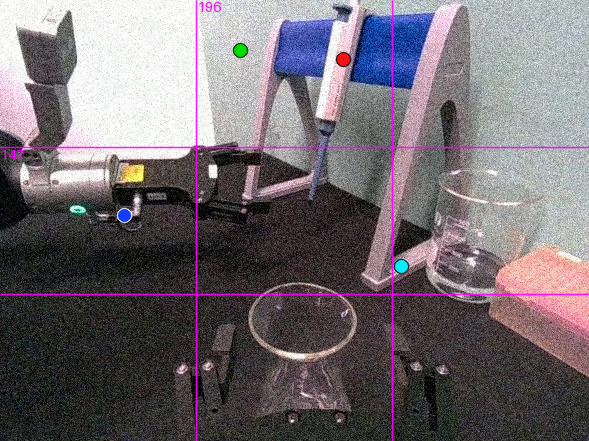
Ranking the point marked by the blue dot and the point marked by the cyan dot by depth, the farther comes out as the point marked by the cyan dot.
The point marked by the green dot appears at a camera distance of 82.8 cm.
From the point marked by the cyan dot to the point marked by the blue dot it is 29.3 cm.
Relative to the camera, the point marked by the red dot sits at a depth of 38.6 cm.
